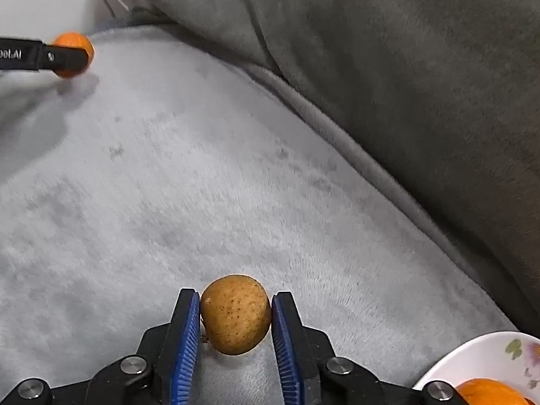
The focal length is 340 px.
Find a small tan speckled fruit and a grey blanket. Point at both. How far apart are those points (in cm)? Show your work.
Small tan speckled fruit: at (236, 315), depth ~ 11.5 cm
Grey blanket: at (491, 64), depth ~ 11.5 cm
Offset across the image ~ 16.3 cm
Depth offset = 11.5 - 11.5 = 0.0 cm
Distance = sqrt(offset across the image**2 + depth offset**2) = sqrt(16.3**2 + 0.0**2) = 16.3 cm
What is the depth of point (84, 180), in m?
0.199
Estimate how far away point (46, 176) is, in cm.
19.8
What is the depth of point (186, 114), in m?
0.238
